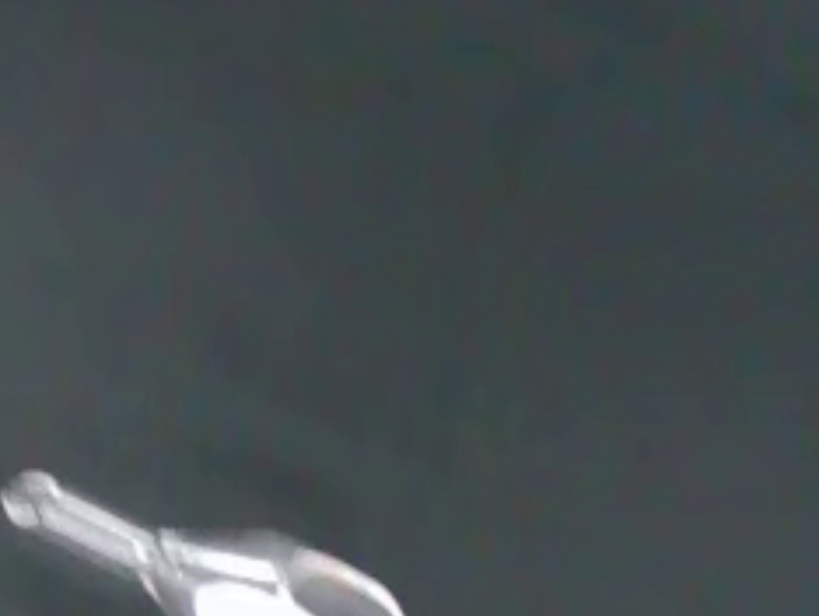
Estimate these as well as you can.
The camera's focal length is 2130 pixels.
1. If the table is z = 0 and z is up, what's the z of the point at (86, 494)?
It's 0.0 cm up.
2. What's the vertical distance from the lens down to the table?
The camera is at 41.8 cm.
